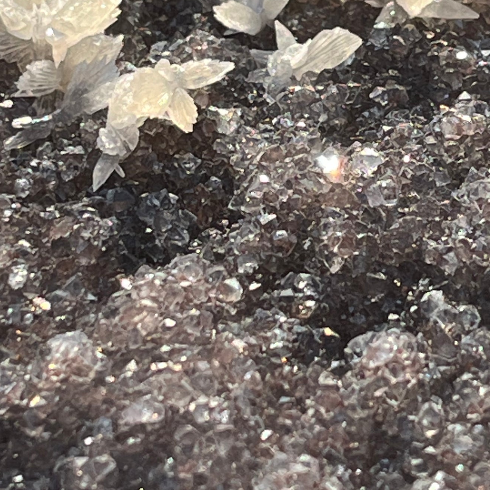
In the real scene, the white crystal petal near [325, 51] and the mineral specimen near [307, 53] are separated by 0.003m, point to point.
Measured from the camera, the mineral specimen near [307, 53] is 0.198m away.
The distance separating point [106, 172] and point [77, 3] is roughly 0.027m.
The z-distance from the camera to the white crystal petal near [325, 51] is 0.198m.
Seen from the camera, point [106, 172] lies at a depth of 0.190m.
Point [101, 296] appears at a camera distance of 0.184m.
